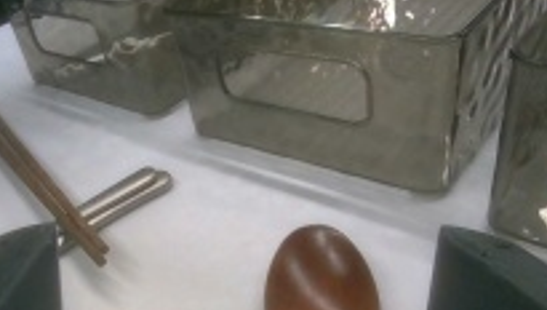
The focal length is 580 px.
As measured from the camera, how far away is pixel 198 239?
0.881 ft

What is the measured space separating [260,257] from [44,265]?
174mm

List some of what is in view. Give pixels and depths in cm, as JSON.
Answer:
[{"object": "brown wooden spoon", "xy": [321, 303], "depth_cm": 20.6}]

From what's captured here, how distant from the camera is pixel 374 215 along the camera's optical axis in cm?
27.0

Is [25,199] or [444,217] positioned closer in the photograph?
[444,217]

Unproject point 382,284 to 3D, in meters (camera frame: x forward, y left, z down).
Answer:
(0.234, -0.043, 0.052)

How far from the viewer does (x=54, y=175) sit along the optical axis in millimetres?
331

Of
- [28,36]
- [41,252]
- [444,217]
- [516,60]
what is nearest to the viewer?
[41,252]

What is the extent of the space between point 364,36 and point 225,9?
126 mm

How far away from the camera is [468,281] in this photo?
0.091m

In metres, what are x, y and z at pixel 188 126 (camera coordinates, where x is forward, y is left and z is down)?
(0.357, 0.053, -0.017)

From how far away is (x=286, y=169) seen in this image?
307mm

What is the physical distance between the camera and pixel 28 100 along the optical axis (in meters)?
0.419

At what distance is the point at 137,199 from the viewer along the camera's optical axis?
292mm

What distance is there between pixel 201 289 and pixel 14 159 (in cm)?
15.9

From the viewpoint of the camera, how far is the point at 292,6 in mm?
408

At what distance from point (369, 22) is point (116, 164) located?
22.1 centimetres

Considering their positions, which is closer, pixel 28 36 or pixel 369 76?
pixel 369 76
